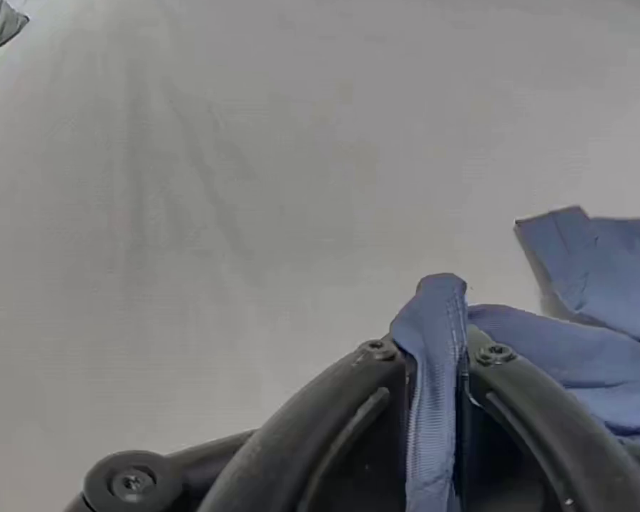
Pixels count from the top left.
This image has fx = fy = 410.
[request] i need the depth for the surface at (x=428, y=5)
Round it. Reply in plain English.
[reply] The distance from the camera to the surface at (x=428, y=5) is 0.43m.
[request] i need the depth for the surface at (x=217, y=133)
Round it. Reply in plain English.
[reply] The distance from the camera to the surface at (x=217, y=133) is 0.30m.
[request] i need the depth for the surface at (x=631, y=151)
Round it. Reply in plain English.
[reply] The distance from the camera to the surface at (x=631, y=151) is 0.27m.
